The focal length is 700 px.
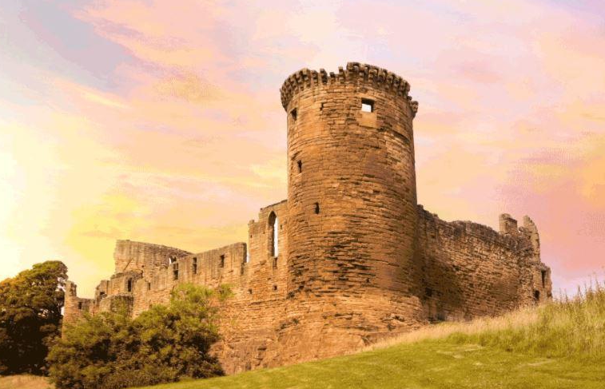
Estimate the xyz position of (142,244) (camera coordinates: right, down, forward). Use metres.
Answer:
(-9.49, 2.99, 41.61)

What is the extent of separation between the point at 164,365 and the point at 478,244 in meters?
14.9

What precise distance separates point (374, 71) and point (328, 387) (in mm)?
13079

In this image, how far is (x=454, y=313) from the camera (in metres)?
26.8

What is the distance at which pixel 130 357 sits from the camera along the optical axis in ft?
72.5

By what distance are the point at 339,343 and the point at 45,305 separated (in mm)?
28408

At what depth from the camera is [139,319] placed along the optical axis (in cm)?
2304

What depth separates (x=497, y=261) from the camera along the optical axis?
102ft

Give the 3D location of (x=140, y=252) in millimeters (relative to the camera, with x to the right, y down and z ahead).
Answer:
(-9585, 3446, 41381)

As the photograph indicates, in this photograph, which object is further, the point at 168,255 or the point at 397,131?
the point at 168,255

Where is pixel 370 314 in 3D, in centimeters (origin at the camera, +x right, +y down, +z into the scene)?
(195, 343, 2011)

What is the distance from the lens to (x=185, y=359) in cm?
2150

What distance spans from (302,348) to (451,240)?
33.3 ft

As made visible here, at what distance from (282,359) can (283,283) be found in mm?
4924

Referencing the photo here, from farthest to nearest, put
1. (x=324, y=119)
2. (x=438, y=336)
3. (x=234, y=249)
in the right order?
(x=234, y=249) → (x=324, y=119) → (x=438, y=336)

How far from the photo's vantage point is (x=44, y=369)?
35.9 meters

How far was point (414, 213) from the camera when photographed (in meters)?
23.3

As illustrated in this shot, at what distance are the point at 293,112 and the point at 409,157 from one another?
4.15 m

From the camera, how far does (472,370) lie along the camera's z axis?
1170cm

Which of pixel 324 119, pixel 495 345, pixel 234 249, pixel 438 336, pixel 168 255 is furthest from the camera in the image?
pixel 168 255

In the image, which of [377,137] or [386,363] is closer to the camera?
[386,363]

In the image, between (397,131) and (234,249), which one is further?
(234,249)

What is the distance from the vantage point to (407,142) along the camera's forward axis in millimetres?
23521
